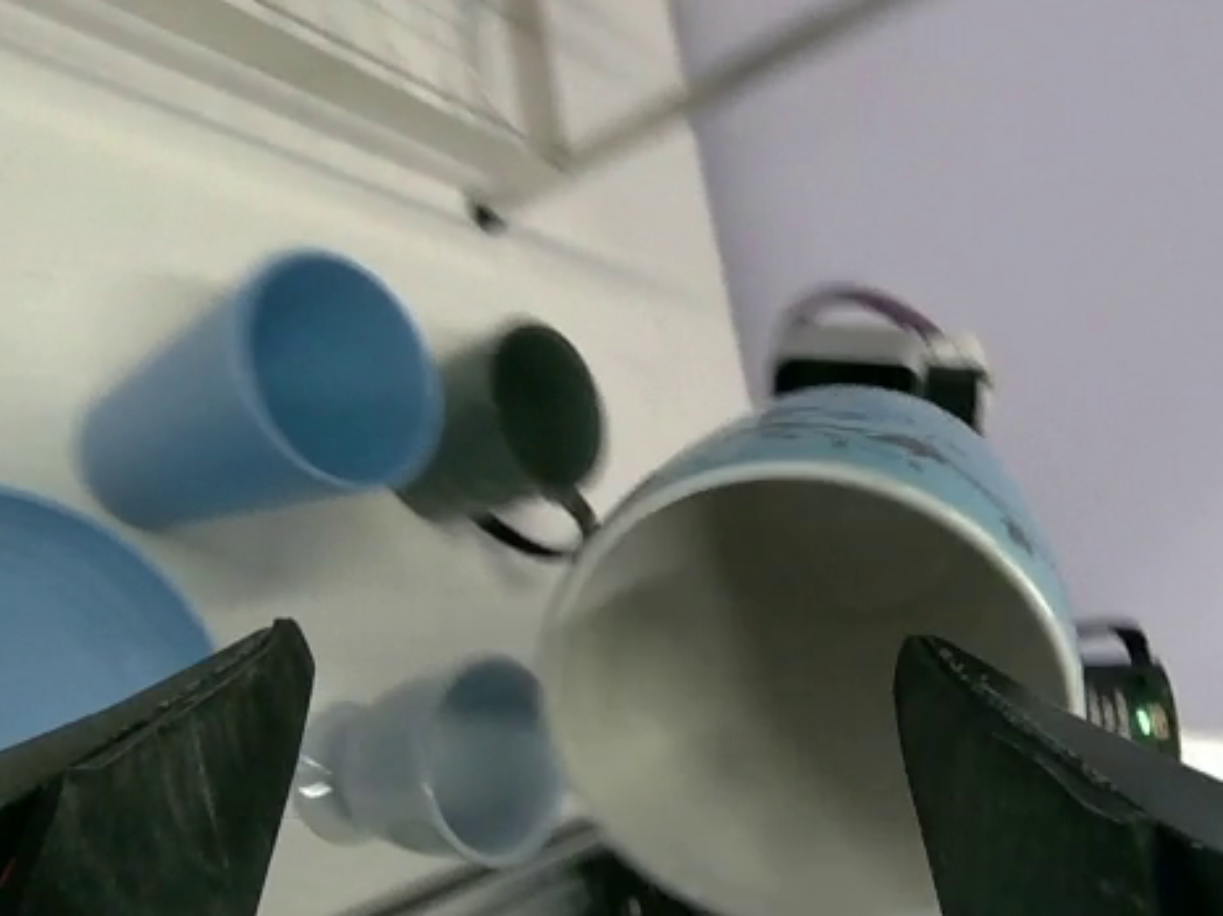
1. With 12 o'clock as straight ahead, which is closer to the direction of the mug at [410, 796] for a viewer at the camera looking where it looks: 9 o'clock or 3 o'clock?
9 o'clock
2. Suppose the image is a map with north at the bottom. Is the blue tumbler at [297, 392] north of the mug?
No
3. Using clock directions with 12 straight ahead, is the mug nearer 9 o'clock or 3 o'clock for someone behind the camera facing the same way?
9 o'clock
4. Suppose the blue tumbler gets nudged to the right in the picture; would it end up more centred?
Yes
